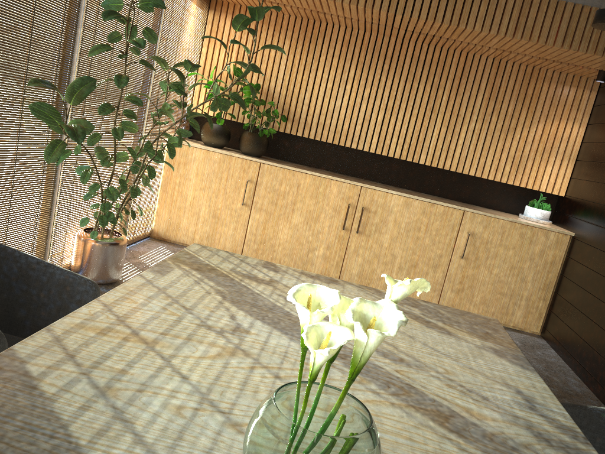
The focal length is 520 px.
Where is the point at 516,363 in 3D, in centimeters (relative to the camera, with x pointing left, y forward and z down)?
(-95, 234, 61)

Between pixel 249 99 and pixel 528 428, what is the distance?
206 inches

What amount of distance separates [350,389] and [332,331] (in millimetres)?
754

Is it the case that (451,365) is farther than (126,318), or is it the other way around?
(451,365)

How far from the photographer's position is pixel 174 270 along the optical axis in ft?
8.34

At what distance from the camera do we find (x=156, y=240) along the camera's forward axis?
652 centimetres

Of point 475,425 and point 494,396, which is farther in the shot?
point 494,396

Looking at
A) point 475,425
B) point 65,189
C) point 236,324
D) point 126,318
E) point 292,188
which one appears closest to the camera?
point 475,425

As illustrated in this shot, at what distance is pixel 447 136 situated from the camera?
21.5 ft

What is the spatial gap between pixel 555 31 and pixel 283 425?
17.7ft

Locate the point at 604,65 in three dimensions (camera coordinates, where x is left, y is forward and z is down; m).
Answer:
(-3.17, 5.50, -1.69)

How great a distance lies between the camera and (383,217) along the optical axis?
20.3 feet

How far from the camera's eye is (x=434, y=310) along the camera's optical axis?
2.88 m

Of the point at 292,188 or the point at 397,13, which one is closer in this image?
the point at 397,13

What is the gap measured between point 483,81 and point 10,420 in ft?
20.8

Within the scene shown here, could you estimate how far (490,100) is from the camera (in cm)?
643

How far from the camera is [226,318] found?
2095 millimetres

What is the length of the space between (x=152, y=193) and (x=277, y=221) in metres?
1.55

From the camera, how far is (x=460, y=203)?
6546mm

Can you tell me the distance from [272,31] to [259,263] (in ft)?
14.7

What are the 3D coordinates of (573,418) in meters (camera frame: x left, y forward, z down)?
(-1.16, 2.23, 0.82)

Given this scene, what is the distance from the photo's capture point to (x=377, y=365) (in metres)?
1.97

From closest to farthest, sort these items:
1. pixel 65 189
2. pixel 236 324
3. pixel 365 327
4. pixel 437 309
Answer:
pixel 365 327
pixel 236 324
pixel 437 309
pixel 65 189
